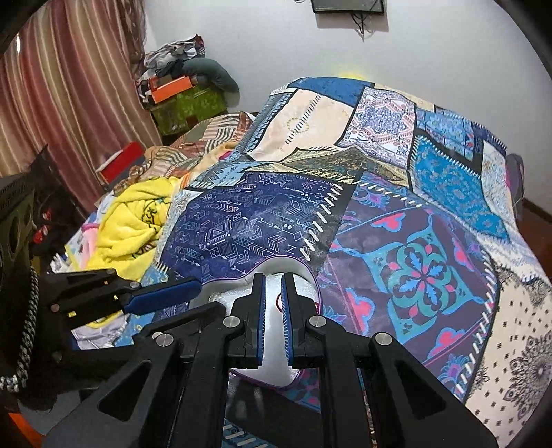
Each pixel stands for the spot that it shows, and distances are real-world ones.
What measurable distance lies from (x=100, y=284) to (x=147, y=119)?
178.2cm

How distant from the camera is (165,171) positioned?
701mm

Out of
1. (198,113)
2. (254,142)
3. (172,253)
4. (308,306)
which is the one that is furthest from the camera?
(198,113)

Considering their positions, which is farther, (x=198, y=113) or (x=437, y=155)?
(x=198, y=113)

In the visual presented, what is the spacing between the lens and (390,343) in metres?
0.060

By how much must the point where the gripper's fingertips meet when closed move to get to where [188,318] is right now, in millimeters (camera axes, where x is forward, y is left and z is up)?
(-24, 46, -14)

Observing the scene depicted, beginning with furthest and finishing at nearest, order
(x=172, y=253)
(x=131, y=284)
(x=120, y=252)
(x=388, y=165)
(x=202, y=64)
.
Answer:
(x=202, y=64) → (x=120, y=252) → (x=388, y=165) → (x=172, y=253) → (x=131, y=284)

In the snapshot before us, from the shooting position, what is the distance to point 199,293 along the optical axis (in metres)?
0.145

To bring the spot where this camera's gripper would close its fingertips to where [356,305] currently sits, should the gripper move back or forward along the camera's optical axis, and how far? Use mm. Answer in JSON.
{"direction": "forward", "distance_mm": 28}

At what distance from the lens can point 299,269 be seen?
0.526 feet

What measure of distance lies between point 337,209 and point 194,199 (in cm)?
21.0

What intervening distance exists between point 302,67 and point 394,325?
1.433m

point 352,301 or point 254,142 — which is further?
point 254,142

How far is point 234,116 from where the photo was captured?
2.931 feet

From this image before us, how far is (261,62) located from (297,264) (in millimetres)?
1514

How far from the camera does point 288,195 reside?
226 mm

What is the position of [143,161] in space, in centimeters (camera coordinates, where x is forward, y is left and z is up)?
(90.4, 63.3, 33.6)

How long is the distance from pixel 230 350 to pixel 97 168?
1.814m

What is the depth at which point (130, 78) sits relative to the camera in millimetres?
1118

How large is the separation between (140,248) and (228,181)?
0.243 metres

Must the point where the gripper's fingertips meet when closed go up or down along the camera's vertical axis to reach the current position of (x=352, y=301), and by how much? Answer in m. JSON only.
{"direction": "down", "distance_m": 0.025}

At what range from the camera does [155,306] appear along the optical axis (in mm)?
119

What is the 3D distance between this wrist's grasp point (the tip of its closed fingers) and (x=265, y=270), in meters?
0.038

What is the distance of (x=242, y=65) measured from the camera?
3.940 feet

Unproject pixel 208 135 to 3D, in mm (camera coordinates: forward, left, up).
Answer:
(919, 286, 438)

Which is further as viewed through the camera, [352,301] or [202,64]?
[202,64]

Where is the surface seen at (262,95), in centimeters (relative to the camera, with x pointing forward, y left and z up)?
(134.7, 5.0, 97.1)
